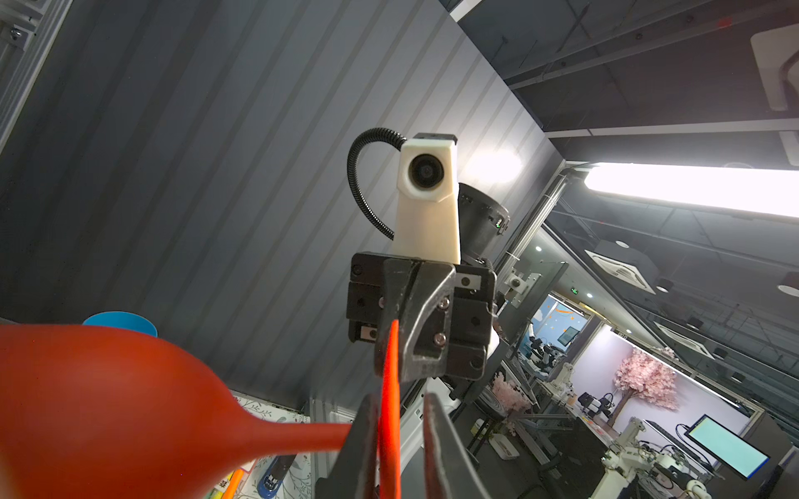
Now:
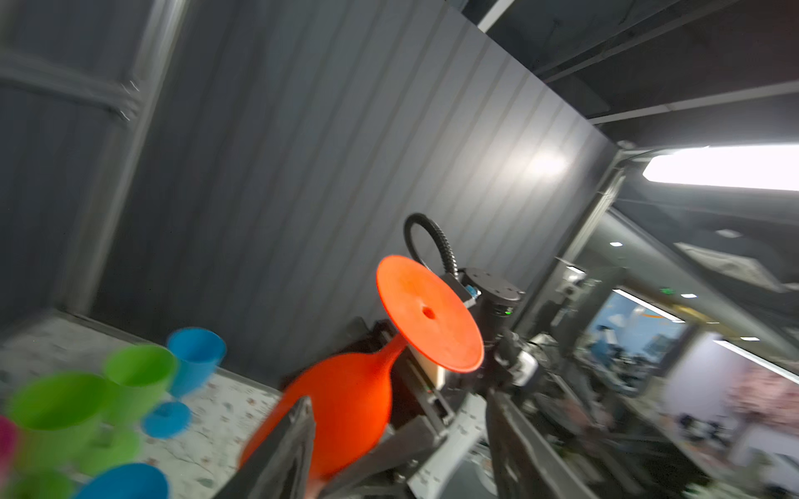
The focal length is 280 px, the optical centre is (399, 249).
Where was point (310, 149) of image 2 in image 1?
[272, 115]
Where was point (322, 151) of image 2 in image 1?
[286, 119]
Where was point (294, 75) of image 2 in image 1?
[259, 28]
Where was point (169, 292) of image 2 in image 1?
[74, 267]
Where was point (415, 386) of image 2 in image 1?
hidden
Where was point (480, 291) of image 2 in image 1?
moved
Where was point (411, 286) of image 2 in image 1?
moved
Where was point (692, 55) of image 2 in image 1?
[608, 91]
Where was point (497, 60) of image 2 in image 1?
[470, 56]
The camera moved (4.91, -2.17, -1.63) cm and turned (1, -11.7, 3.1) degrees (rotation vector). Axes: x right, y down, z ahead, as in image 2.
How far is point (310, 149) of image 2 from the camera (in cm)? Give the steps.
In image 1: (272, 115)
Lens distortion: small
With the camera's turn undone = (272, 115) rotated by (-1, 11.7, -3.1) degrees = (330, 135)
Parallax in x = 330 − 310 = 20 px
Pixels from centre = 330 − 399 = -69 px
Depth = (focal length × move right − pixels from centre × move ahead) / parallax = (280 × 4.91 − (-69) × (-1.63)) / 20 = (1374.8 − 112.47) / 20 = 1262.33 / 20 = 63.1 cm
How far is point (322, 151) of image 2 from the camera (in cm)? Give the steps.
In image 1: (286, 119)
Lens distortion: small, but non-square pixels can throw off triangulation
Estimated depth ≈ 62.5 cm
